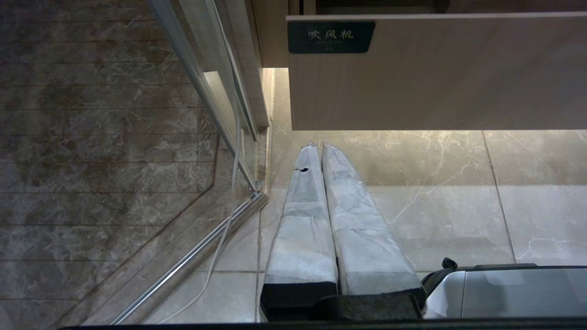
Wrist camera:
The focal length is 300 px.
From where the picture was taken, the floor tiles located at (449, 215) is about 72.5 centimeters away.
Between the floor tiles located at (449, 215) and the surface at (184, 175), the distance is 65.9 centimeters.
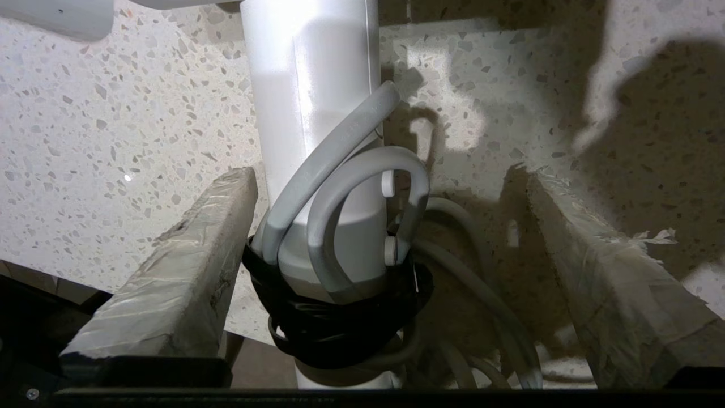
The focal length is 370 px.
From where the picture was taken, the white handle located at (317, 113) is about 8.7 centimeters away.
Between the surface at (139, 44) and the white handle located at (317, 113), the distance is 9.1 centimeters.
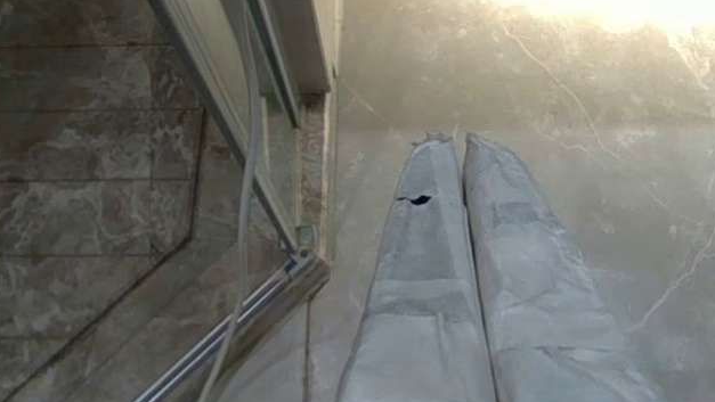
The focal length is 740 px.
From where the picture was taken, the surface at (470, 59) is about 82.9 centimeters away.
Between the surface at (336, 181) and the surface at (126, 30), the distance is 29.5 centimeters.
